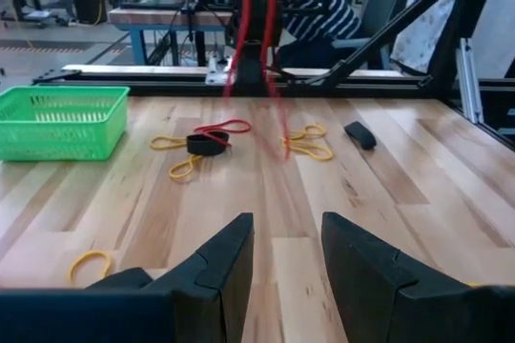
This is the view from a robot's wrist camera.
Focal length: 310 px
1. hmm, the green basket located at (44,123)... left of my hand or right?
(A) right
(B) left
B
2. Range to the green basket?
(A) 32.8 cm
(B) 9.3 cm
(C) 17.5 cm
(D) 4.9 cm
A
